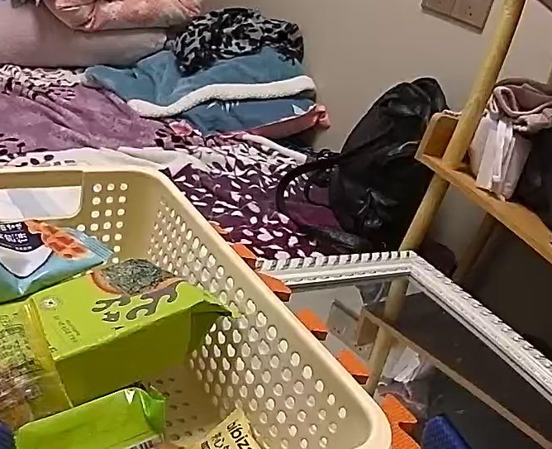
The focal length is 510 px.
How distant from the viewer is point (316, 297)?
52.7cm

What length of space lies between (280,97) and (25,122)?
627 millimetres

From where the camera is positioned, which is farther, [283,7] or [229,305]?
[283,7]

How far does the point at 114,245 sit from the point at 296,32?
43.89 inches

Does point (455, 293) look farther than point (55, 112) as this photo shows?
No

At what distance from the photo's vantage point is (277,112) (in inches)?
49.49

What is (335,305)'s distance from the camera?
20.58 inches

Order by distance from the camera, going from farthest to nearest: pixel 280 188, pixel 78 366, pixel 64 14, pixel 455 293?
pixel 64 14, pixel 280 188, pixel 455 293, pixel 78 366

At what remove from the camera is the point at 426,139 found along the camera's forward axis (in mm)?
700

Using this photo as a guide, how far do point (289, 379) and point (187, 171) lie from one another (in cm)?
69.6

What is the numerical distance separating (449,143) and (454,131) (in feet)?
0.070

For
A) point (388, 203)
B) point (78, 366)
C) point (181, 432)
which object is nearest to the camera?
point (78, 366)

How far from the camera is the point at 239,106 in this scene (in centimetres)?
122.5

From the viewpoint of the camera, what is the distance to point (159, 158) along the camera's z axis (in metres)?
0.931

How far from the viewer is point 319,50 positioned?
1306 millimetres

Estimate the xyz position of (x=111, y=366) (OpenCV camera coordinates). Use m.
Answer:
(-0.082, 0.071, 0.238)

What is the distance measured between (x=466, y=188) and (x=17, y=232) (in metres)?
0.552

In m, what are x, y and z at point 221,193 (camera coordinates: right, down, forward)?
(-0.095, -0.055, 0.881)

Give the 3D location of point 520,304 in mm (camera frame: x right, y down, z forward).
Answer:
(464, 140, 874)

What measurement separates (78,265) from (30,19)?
122.7 cm

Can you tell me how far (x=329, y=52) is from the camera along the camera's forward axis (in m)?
1.280

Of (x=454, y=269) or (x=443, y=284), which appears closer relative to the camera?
(x=443, y=284)

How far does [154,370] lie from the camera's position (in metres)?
0.260
